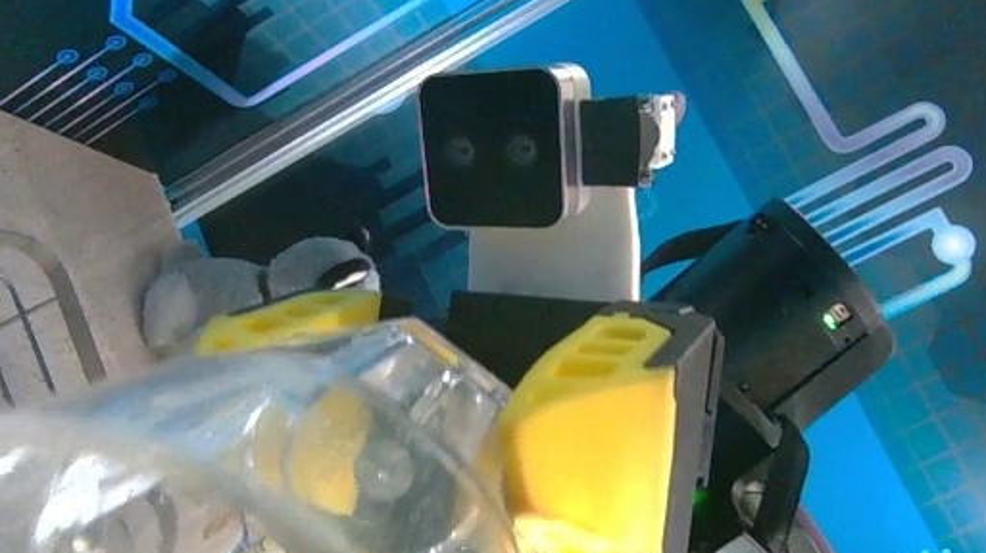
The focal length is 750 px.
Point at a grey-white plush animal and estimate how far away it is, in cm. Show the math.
Pixel: (198, 287)
Edges: (144, 310), (352, 243)
Span in the image = √((352 − 144)² + (310 − 243)²) = 219 px
True span ≈ 21.3 cm
Depth = focal length × true span ÷ span in the image = 750 × 21.3 ÷ 219 = 72.9 cm
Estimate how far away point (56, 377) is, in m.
0.59
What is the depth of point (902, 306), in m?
0.77
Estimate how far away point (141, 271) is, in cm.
77.3
